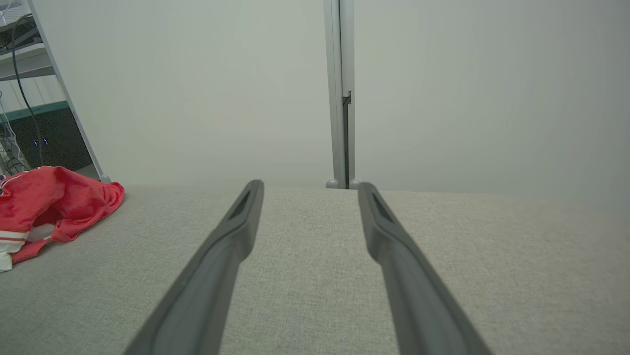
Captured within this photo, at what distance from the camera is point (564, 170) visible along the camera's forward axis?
574mm

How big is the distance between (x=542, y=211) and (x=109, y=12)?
1.13 meters

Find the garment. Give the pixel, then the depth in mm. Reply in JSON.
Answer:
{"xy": [54, 207], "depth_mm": 349}

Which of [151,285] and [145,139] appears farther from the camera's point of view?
[145,139]

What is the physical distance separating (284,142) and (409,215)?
46.9 centimetres

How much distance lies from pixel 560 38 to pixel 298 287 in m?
0.70

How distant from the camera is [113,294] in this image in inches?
9.85

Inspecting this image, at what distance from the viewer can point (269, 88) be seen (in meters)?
0.67

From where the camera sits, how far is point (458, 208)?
1.163ft

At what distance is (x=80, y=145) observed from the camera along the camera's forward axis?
1698 millimetres

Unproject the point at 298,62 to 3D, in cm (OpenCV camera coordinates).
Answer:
(-4.2, -29.1, 62.1)

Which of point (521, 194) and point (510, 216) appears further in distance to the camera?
point (521, 194)

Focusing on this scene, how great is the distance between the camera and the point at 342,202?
1.287ft

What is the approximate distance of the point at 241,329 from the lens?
20.7 cm

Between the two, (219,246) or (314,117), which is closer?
(219,246)

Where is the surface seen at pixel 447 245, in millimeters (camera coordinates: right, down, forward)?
(156, 82, 281)

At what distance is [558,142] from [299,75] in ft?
2.14

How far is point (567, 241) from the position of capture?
0.898ft
